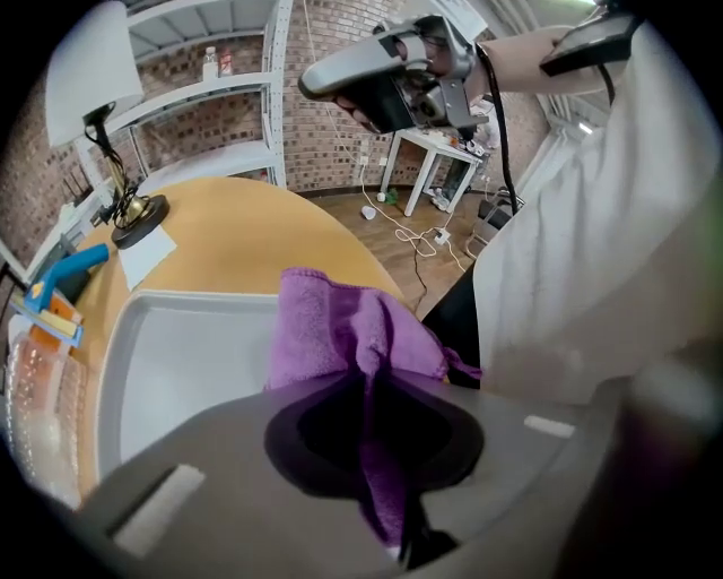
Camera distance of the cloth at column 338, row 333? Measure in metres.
0.108 m.
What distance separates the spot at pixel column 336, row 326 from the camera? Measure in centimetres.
11.0 cm.
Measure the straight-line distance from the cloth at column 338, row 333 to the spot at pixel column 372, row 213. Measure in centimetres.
150.5 cm.
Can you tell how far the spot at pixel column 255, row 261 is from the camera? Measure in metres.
0.156 m.
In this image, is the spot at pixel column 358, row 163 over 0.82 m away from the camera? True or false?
True.
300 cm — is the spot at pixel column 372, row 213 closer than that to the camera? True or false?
True.
